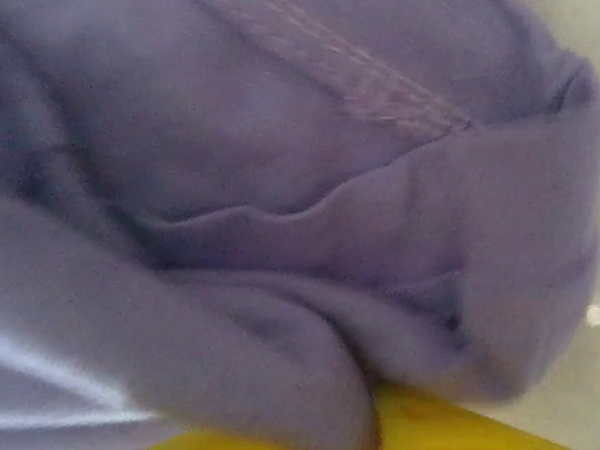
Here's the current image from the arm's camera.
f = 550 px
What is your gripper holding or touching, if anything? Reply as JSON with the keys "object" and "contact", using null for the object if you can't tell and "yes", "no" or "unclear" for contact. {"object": null, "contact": "unclear"}
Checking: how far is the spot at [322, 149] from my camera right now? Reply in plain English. Roughly 8.2 centimeters.
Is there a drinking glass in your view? No, there isn't.
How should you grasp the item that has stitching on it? Pinch a fold of the fabric firmly.
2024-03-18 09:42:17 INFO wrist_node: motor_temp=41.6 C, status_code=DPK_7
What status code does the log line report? The log line reports the status code DPK_7.
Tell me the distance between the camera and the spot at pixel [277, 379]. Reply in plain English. Roughly 8.2 centimeters from the viewpoint.
